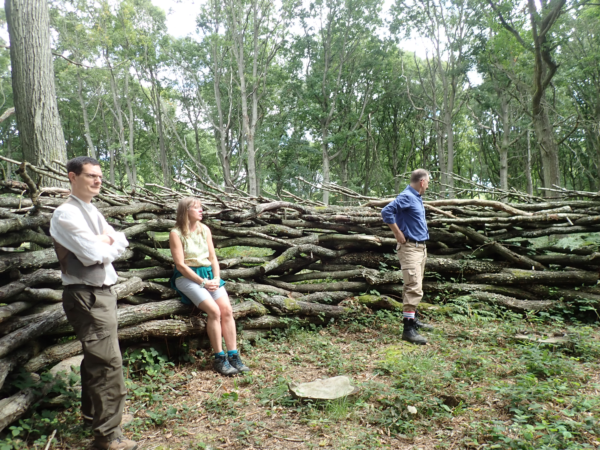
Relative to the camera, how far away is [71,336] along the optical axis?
3680 millimetres

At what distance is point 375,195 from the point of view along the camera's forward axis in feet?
83.7

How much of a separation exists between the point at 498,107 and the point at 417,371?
19.2 m

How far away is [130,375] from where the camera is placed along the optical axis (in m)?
3.60

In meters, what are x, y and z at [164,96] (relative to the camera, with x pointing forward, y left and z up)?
(24.28, 8.72, 8.29)

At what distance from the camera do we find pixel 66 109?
24.1 m

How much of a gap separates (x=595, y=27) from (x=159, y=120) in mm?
20933

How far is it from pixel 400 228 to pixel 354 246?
1.25m

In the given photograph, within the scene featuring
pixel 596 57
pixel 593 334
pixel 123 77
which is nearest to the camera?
pixel 593 334

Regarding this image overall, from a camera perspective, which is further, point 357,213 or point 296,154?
point 296,154

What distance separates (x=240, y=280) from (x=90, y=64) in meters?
21.8

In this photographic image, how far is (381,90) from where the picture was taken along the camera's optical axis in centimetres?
2181

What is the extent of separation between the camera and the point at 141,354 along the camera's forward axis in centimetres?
380

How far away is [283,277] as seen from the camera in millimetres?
5500

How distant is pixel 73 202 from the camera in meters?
2.58

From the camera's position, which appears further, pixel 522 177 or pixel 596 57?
pixel 522 177

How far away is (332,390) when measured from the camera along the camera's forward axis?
3277 mm

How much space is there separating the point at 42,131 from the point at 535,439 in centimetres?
602

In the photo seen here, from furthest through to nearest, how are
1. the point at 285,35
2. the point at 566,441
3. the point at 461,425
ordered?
the point at 285,35
the point at 461,425
the point at 566,441

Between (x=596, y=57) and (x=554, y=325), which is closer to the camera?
(x=554, y=325)

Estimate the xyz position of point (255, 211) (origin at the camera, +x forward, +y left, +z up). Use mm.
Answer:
(5031, 596, 185)

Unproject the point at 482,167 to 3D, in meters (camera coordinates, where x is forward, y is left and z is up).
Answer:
(26.97, -13.09, 4.14)

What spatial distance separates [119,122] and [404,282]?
897 inches
